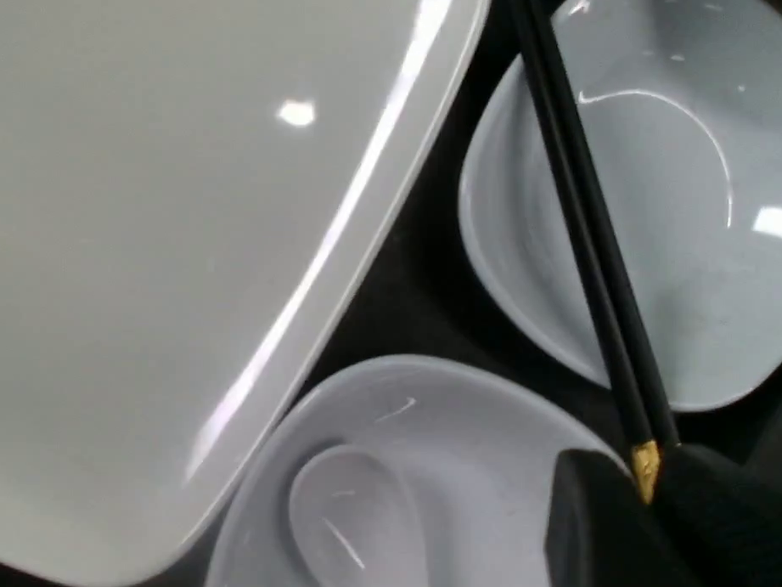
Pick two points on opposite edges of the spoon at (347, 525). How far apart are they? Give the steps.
Physical size ~ 4.0 cm
Opposite edges: (292, 533), (417, 517)
Size in the image = sqrt((417 - 292)**2 + (533 - 517)**2) = 126 px
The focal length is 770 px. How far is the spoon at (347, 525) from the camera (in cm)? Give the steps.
Distance = focal length * physical size / size in the image = 770 * 4.0 / 126 = 24.4 cm
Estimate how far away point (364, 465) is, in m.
0.233
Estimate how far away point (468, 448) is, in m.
0.235
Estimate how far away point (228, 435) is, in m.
0.232
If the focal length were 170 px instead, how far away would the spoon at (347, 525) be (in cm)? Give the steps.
Distance = focal length * physical size / size in the image = 170 * 4.0 / 126 = 5.4 cm
